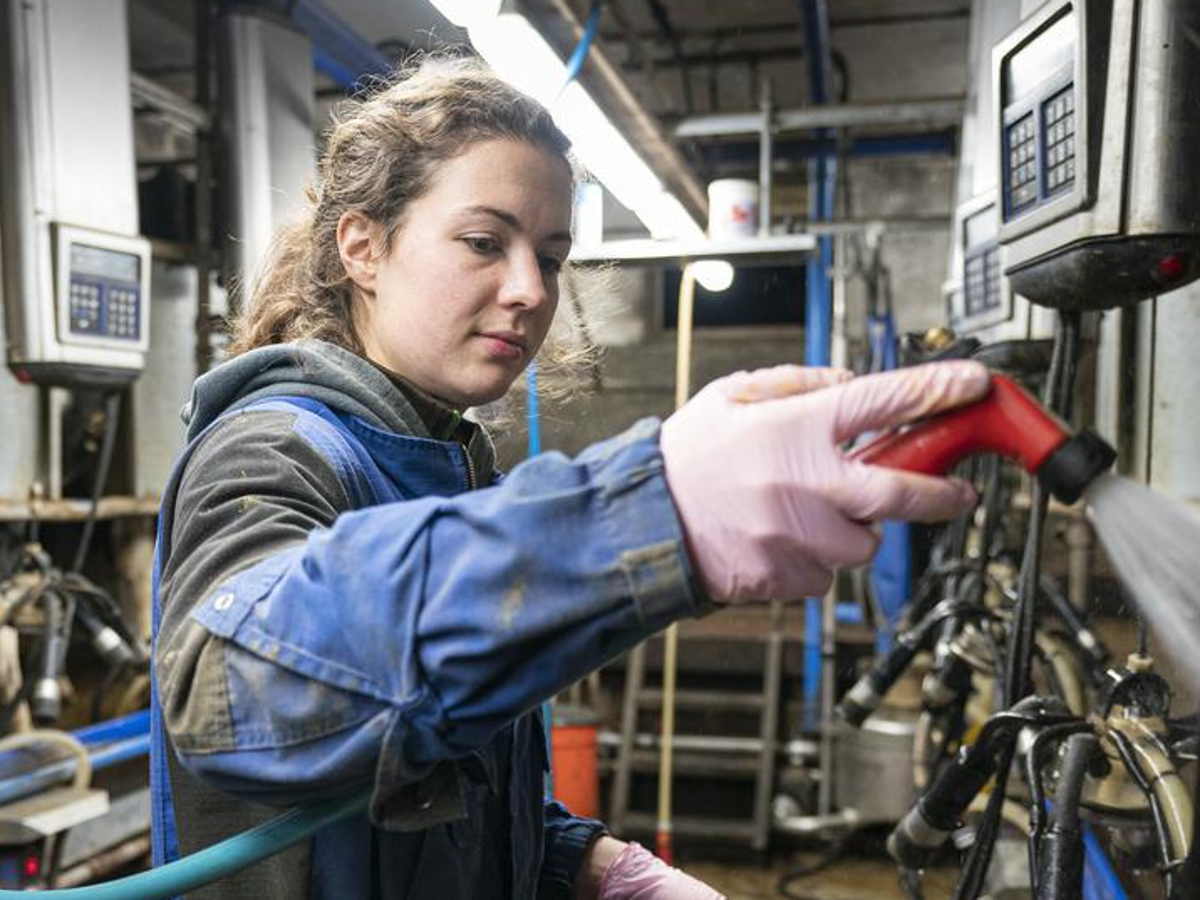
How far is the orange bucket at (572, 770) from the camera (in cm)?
453.9
